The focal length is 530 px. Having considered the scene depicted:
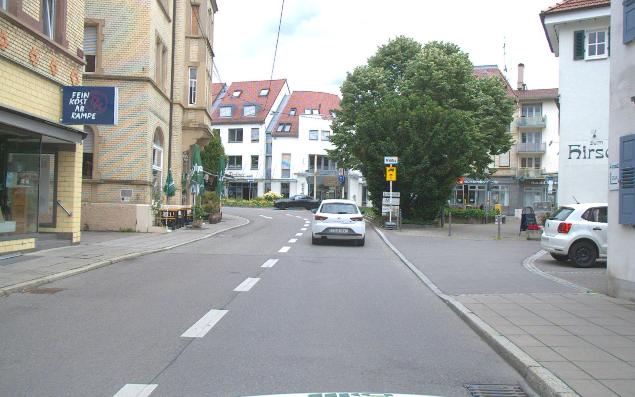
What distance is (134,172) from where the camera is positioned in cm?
2035

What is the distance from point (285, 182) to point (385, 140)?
38.8 meters

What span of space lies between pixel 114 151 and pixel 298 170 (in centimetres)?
4422

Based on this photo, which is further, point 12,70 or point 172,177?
point 172,177

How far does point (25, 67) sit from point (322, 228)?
29.4 ft

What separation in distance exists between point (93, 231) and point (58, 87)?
26.8ft

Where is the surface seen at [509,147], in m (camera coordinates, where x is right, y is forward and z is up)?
(16.02, 45.83, 3.88)

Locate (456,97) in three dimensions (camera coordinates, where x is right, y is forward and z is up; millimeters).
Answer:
(10156, 40485, 7057)

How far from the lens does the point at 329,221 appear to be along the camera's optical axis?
16.6 metres

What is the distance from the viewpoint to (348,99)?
4105 centimetres

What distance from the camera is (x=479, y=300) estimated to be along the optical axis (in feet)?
26.6

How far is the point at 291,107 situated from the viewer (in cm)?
6883

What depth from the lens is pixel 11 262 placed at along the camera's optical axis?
1059cm

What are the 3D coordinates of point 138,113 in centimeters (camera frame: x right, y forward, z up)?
(-704, 2040, 298)

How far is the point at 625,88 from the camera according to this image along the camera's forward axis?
8.53 meters

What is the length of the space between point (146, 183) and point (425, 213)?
1326 cm

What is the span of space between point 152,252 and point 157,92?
10.0 m

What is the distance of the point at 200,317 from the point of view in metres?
6.78

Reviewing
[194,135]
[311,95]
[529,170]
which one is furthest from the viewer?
[311,95]

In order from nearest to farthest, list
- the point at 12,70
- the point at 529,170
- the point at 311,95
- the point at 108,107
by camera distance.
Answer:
the point at 12,70, the point at 108,107, the point at 529,170, the point at 311,95

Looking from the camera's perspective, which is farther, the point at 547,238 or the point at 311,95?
the point at 311,95

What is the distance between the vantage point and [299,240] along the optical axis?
18.6m

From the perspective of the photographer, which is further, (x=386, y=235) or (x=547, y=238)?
(x=386, y=235)
